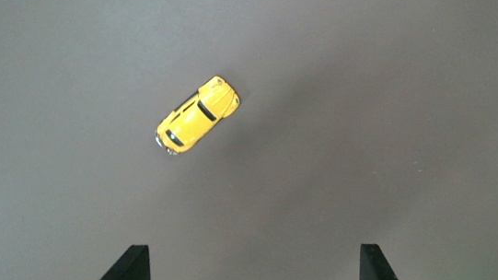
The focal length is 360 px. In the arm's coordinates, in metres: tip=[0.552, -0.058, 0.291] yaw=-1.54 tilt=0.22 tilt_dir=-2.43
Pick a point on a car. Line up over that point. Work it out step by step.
Car: pixel (197, 114)
Going straight down, the gripper lands at: (237, 107)
Gap right in the image ≈ -0.047 m
Gap up in the image ≈ -0.002 m
Image right, in the arm's axes = (cos(yaw), sin(yaw)) = (cos(-1.54), sin(-1.54)) = (0.031, -1.000)
Image up, in the arm's axes = (-sin(yaw), cos(yaw)) = (1.000, 0.031)
Move = gap right * image right + gap up * image up = -0.047 * (0.031, -1.000) + (-0.002) * (1.000, 0.031) = (-0.003, 0.047) m
New position = tip + move = (0.552, -0.058) + (-0.003, 0.047) = (0.549, -0.011) m
Distance to move = sqrt((-0.003)^2 + 0.047^2) = 0.047 m
Lined up before the move (within 0.02 m)? 0.047 >= 0.02, so no
